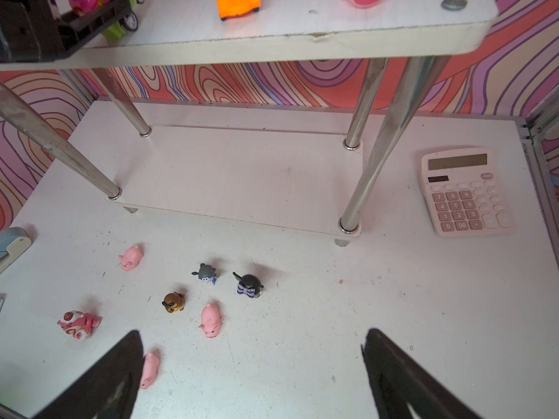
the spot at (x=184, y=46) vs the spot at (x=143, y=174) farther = The spot at (x=143, y=174)
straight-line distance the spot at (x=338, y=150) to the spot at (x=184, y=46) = 357 millimeters
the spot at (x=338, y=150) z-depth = 473 millimeters
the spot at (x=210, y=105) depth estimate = 653 millimeters
